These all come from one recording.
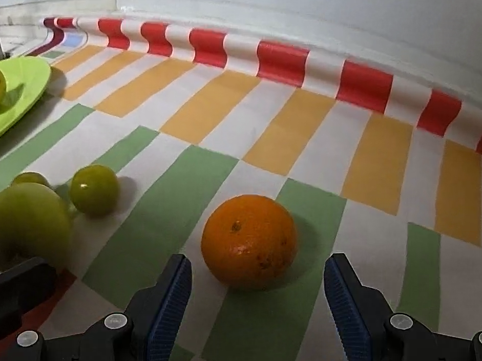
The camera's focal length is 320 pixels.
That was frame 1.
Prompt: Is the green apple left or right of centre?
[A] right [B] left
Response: [B]

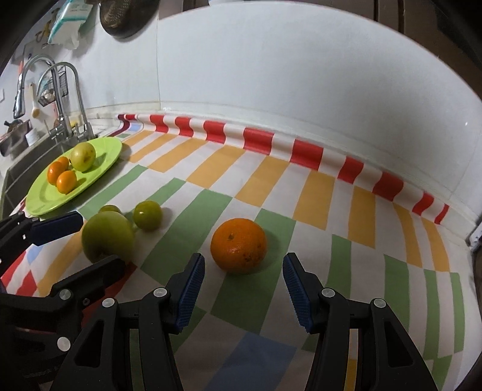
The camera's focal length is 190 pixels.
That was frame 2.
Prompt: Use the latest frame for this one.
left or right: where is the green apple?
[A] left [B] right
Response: [A]

